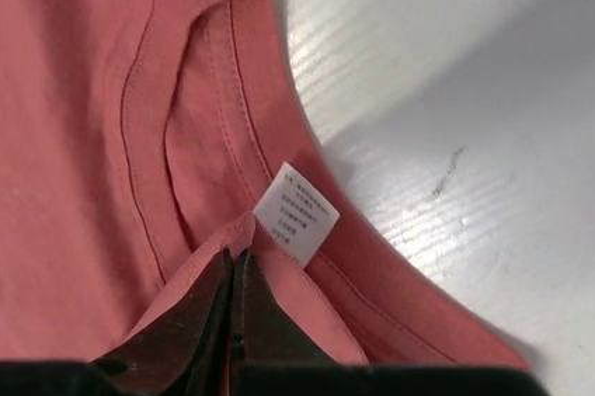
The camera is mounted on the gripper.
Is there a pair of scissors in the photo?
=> No, there are no scissors in view.
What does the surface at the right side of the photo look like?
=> It is a pale, whitish-grey, slightly shiny surface with a small dark mark on it.
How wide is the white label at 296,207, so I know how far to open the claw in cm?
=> The white label at 296,207 is roughly 2.6 centimetres across.
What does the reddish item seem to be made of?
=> It seems to be made of soft fabric with stitched seams.
